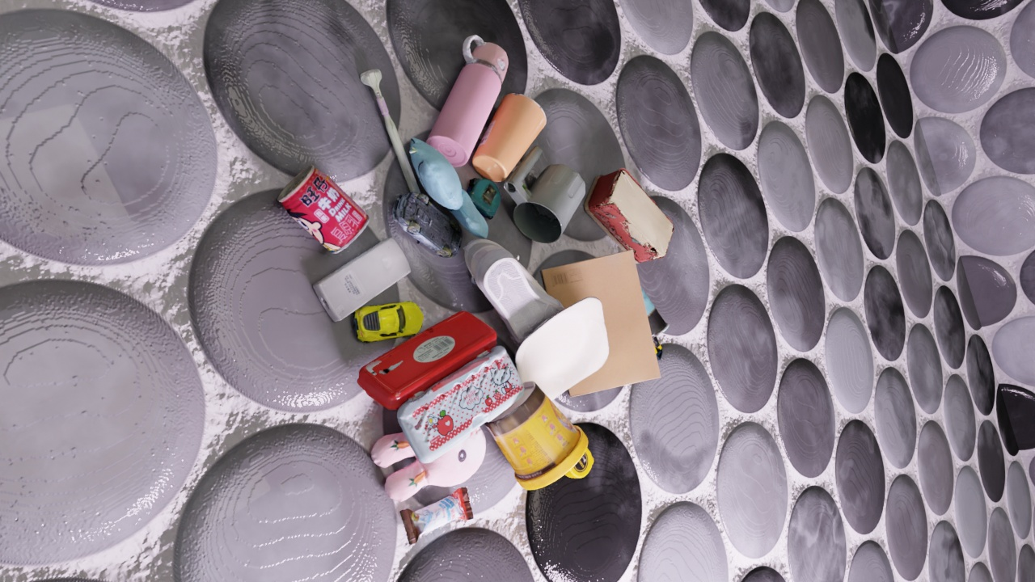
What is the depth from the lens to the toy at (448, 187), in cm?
102.6
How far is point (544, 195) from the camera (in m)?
1.116
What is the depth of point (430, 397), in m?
0.934
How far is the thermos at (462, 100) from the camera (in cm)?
108.6
